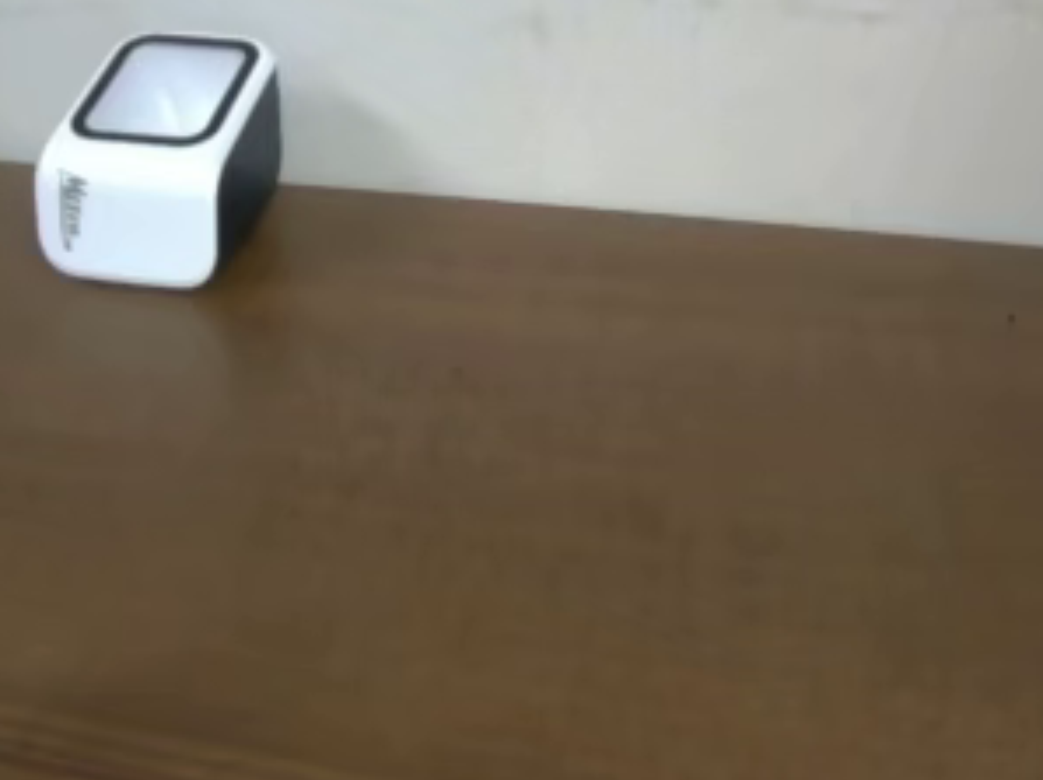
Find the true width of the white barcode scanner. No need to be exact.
Roughly 12 cm

